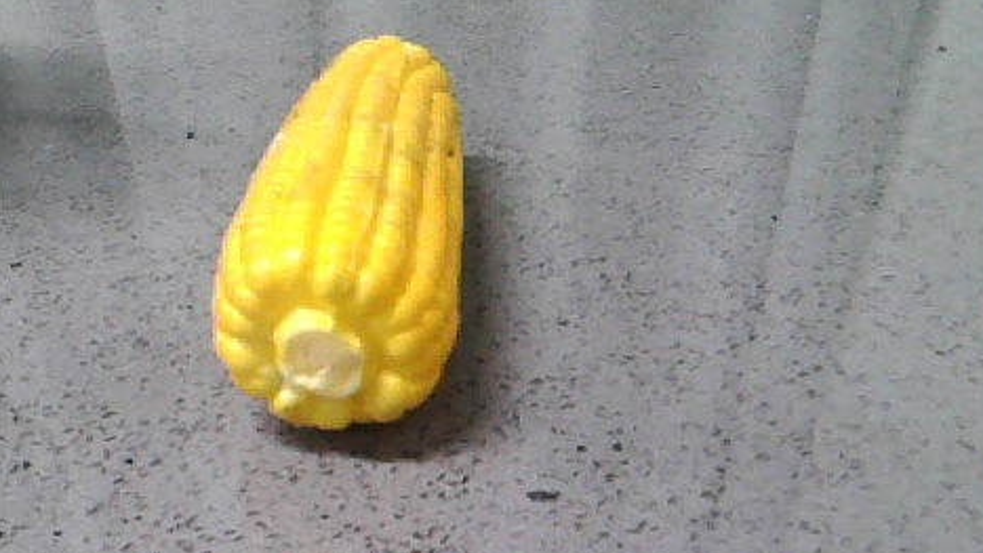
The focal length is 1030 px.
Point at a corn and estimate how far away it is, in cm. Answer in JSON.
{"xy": [342, 230], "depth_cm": 19.8}
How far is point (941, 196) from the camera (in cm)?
30.7
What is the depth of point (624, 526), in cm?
19.8
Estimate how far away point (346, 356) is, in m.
0.197
